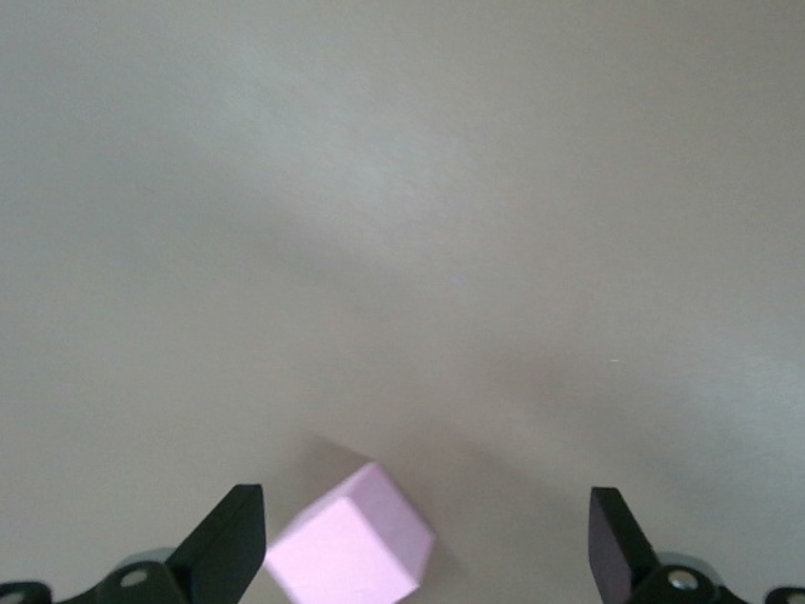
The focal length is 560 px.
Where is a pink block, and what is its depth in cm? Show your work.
Pixel: (353, 553)
Endpoints: (293, 601), (413, 508)
Apparent size = √((413 − 293)² + (601 − 508)²) = 152 px
Actual size ≈ 8.4 cm
Distance from the camera = focal length × actual size ÷ apparent size = 560 × 8.4 ÷ 152 = 30.9 cm
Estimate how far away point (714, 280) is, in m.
0.326
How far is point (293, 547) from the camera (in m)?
0.294
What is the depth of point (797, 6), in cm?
31.3
